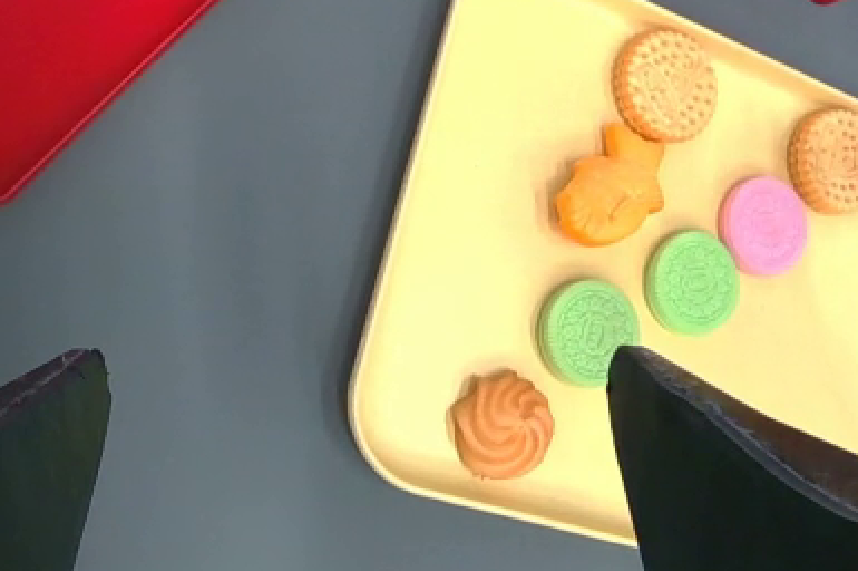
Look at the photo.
Q: What width must the gripper clear to close on the orange swirl cookie at column 504, row 424 in mm?
A: 39 millimeters
Q: I want to know how far the orange swirl cookie at column 504, row 424 is from the camera. Measure in mm.
A: 333 millimeters
